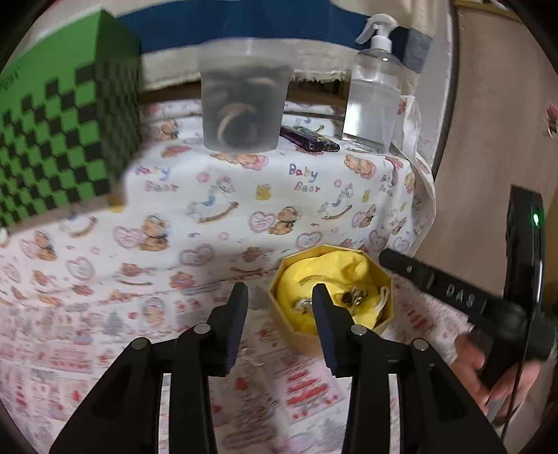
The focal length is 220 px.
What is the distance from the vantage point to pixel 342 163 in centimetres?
20.4

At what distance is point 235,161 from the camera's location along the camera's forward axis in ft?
0.548

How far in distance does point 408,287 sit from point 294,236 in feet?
0.609

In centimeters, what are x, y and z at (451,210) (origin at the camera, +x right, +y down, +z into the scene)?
(27.4, -3.6, 25.5)

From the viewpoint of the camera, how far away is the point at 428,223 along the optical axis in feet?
0.959

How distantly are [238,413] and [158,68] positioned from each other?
1.120 ft

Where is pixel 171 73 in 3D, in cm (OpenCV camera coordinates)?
(-11.7, -17.5, 16.6)

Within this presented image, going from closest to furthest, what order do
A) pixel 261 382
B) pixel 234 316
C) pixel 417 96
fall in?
pixel 234 316
pixel 261 382
pixel 417 96

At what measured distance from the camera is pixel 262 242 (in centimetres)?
23.0

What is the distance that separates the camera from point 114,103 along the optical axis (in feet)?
0.334

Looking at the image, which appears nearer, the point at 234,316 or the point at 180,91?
the point at 234,316

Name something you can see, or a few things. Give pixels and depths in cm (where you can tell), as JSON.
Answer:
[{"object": "frosted translucent plastic tub", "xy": [244, 105], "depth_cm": 15.6}, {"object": "worktop", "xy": [216, 195], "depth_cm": 17.6}, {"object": "clear plastic spray bottle", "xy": [374, 94]}, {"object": "octagonal yellow cardboard box", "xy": [384, 297], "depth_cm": 18.1}, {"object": "green-and-black chequered box", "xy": [62, 132]}]

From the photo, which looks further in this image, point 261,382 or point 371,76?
point 371,76

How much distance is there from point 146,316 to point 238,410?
0.134 m

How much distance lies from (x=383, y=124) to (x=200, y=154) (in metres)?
0.237

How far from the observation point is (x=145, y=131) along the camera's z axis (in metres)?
0.198

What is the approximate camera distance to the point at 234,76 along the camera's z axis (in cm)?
13.7

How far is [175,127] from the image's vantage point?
0.212 meters
